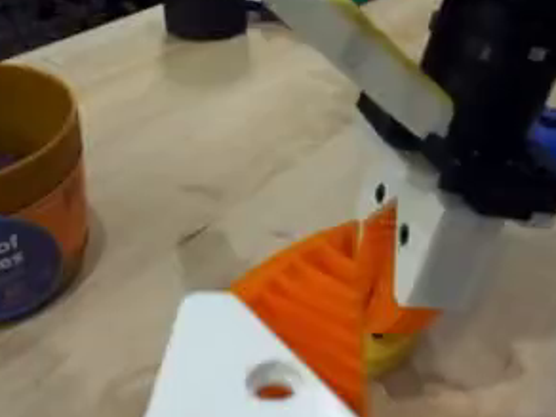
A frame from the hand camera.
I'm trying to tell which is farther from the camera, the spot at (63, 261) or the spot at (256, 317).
The spot at (63, 261).
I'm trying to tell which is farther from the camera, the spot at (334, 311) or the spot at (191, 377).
The spot at (334, 311).
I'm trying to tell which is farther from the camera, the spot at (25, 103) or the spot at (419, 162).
The spot at (25, 103).
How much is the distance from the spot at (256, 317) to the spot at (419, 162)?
0.163 m.
